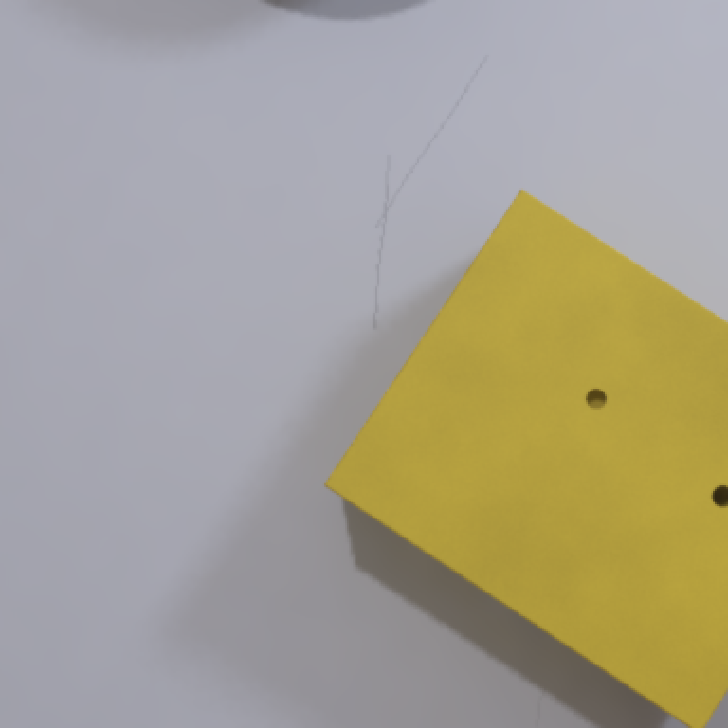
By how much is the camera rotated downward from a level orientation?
Roughly 83 deg.
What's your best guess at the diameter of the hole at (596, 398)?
Roughly 0.2 inches.
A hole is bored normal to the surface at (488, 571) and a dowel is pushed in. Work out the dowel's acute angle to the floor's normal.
Roughly 0 deg.
